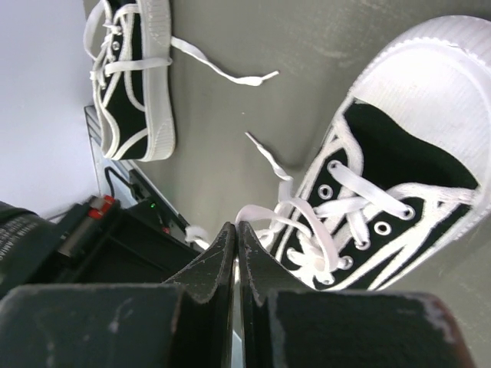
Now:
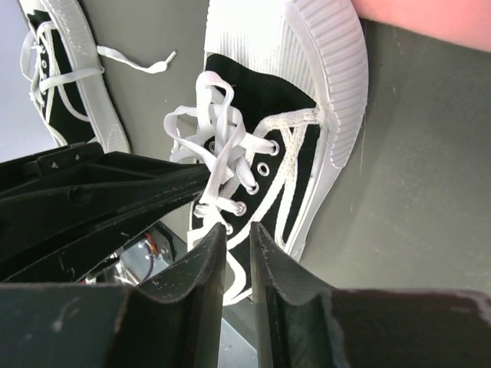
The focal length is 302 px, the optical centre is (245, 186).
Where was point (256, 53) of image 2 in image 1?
[425, 120]
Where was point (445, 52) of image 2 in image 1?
out of view
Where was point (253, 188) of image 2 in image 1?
[364, 243]
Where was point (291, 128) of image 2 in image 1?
[440, 202]
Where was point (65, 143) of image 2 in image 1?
[117, 131]
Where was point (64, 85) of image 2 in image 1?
[131, 72]
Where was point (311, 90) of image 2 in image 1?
[480, 174]
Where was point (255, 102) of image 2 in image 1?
[401, 164]
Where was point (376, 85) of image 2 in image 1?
out of view
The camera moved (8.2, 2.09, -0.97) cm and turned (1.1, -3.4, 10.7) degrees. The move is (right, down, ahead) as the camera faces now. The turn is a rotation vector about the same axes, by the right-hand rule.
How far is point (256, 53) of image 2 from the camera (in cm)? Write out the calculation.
In image 1: (425, 120)
Lens distortion: small
Without the rotation = (425, 120) rotated by (-1.1, 3.4, -10.7) degrees = (433, 89)
Disparity in x = 433 − 256 = 177 px
Pixels from centre = 433 − 245 = 188 px
Depth = (focal length × move right − pixels from centre × move ahead) ÷ disparity = (302 × 8.2 − 188 × (-0.97)) ÷ 177 = (2476.4 − (-182.36)) ÷ 177 = 2658.76 ÷ 177 = 15.0 cm
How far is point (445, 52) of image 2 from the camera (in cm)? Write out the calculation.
In image 1: out of view, so can't triangulate
Depth ≈ 12.7 cm
